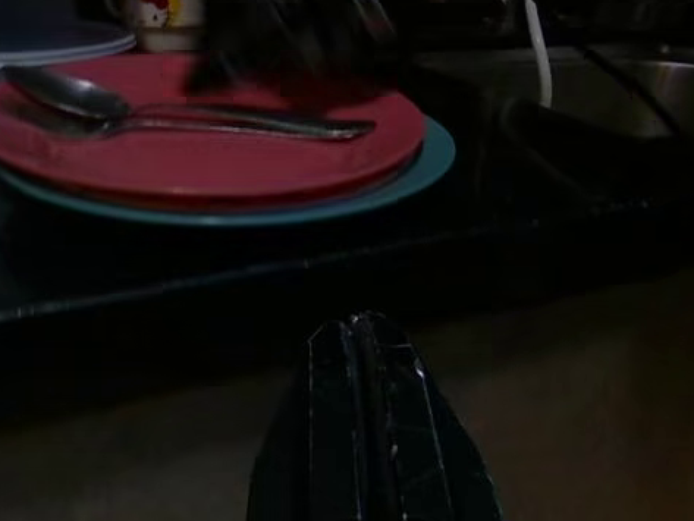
The point at (x=30, y=490) lies at a distance from the small cup seen at (x=156, y=0) of about eighteen inches.
For the small cup seen at (x=156, y=0) versus the point at (x=319, y=129), closer to the camera is the point at (x=319, y=129).
The point at (x=646, y=332) lies at a distance from the point at (x=319, y=129) of about ten inches.
In camera coordinates, the point at (x=30, y=490) has a depth of nine inches.
The distance from the camera to the point at (x=634, y=24) is thirty-five inches.
